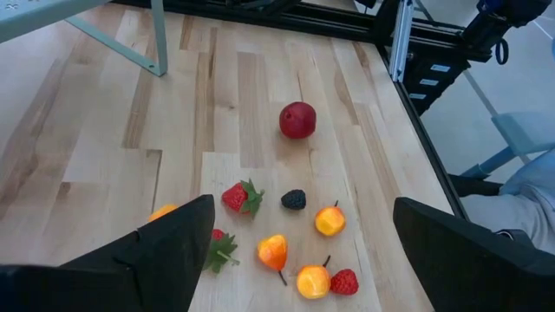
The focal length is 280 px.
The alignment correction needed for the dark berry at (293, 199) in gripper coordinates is 0.1 inches right and 3.5 inches down.
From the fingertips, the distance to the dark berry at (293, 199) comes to 7.5 inches.
